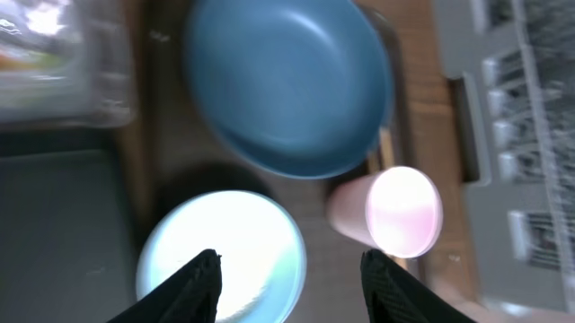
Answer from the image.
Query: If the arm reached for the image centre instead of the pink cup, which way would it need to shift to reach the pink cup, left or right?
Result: right
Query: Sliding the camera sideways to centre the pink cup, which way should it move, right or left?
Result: right
